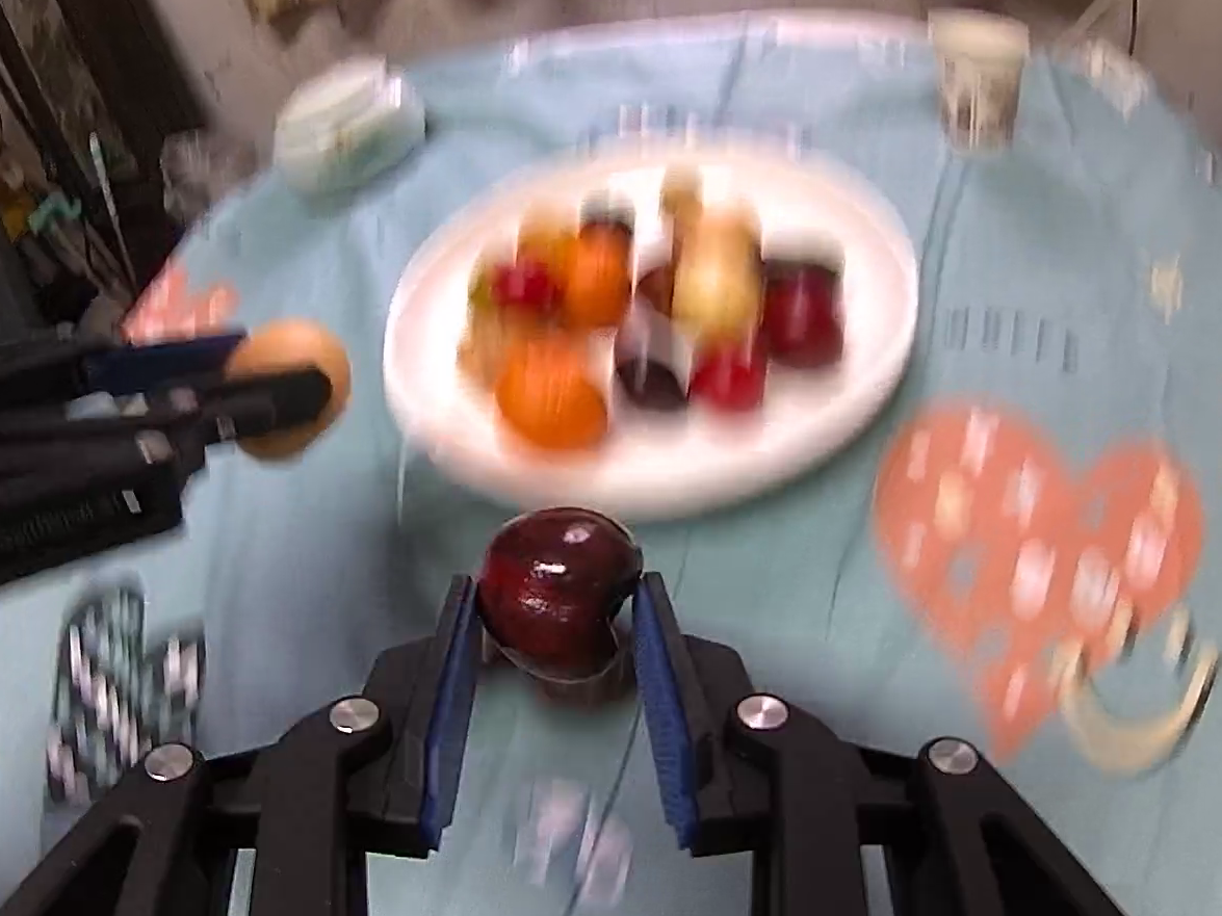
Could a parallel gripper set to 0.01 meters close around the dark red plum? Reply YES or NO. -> NO
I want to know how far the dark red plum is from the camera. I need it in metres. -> 0.108 meters
